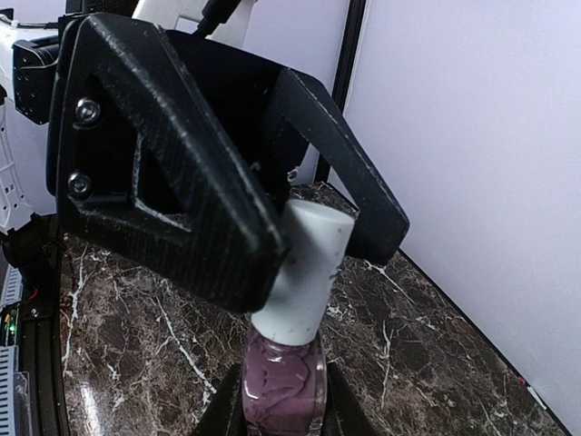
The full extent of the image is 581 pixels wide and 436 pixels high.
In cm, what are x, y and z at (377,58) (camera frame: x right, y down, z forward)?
(23.5, -39.3, 67.2)

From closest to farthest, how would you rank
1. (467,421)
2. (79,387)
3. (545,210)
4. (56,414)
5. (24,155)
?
(56,414)
(79,387)
(467,421)
(545,210)
(24,155)

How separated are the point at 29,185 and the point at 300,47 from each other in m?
0.73

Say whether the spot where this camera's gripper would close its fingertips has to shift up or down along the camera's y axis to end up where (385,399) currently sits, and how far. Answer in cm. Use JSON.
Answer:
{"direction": "down", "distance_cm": 21.9}

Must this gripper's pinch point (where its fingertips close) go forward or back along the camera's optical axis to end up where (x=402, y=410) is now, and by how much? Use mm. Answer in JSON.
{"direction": "forward", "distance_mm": 288}

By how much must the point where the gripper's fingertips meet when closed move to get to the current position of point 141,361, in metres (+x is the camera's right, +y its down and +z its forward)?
(-0.207, 0.157, 0.299)

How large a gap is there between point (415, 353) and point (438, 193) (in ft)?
1.09

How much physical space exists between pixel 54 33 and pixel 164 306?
0.43 meters

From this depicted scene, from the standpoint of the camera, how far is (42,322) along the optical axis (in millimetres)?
394

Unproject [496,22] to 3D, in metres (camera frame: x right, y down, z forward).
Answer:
(0.389, -0.356, 0.392)

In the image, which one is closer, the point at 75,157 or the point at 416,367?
the point at 75,157

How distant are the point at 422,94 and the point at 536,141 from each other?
0.27 meters

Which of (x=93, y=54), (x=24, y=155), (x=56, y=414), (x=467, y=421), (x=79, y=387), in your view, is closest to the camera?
(x=93, y=54)

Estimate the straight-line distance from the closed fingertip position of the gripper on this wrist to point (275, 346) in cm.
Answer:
3.4

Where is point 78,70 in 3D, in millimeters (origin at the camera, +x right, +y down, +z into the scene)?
(-53, -39, 63)

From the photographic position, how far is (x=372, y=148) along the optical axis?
756 millimetres

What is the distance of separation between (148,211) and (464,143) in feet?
2.02

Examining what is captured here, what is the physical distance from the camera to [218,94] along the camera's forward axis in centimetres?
10.7

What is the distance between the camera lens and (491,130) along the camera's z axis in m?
0.47

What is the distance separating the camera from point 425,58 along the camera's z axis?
55.6 cm

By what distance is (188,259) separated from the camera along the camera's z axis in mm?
59

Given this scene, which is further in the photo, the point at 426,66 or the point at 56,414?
the point at 426,66

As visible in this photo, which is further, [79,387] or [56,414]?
[79,387]

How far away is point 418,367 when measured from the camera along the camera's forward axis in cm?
44.4

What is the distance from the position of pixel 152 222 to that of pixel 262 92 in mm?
73

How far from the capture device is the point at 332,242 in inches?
2.40

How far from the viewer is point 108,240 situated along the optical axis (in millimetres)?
74
